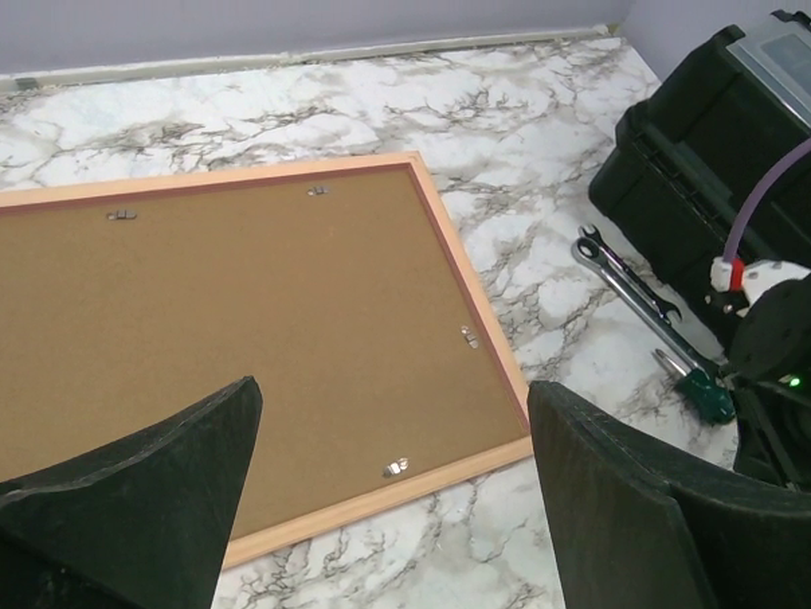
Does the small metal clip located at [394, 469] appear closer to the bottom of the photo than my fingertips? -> yes
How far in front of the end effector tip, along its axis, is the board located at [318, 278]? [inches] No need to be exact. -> 10
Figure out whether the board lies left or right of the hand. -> left
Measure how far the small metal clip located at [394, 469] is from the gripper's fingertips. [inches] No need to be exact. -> 11
